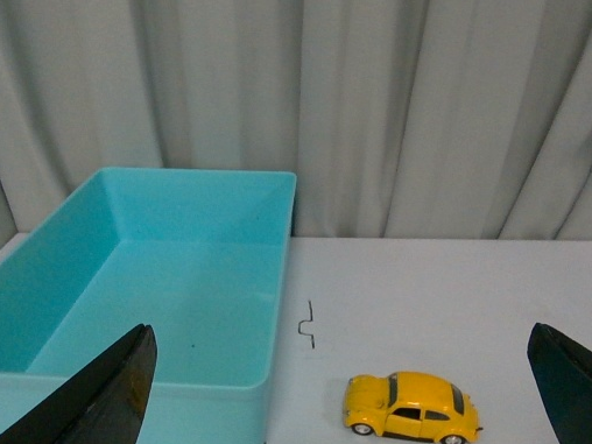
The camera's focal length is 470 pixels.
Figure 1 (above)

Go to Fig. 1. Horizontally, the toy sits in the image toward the right.
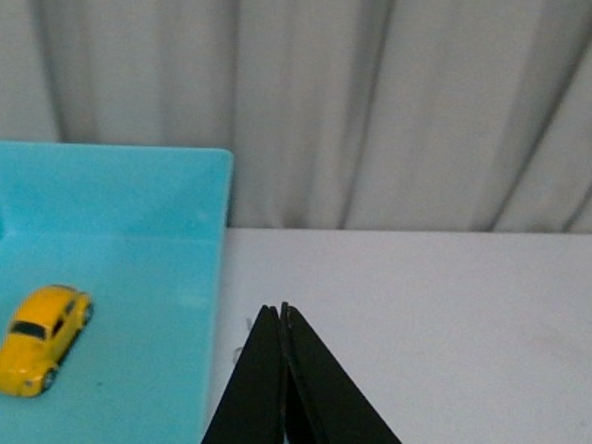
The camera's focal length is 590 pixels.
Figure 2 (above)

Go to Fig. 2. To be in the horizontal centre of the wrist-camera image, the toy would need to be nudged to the right.
